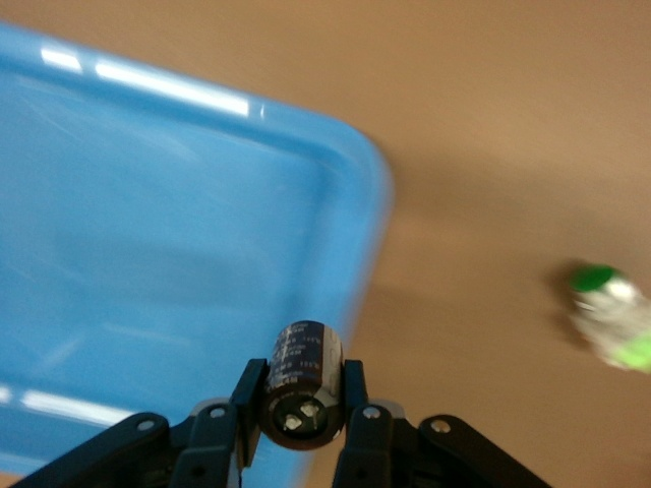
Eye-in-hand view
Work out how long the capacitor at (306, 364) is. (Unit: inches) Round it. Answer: Approx. 2 in.
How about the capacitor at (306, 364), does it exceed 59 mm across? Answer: No.
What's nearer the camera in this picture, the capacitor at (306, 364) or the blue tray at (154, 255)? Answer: The capacitor.
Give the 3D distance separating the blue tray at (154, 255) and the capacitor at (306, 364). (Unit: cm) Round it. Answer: Approx. 15 cm.
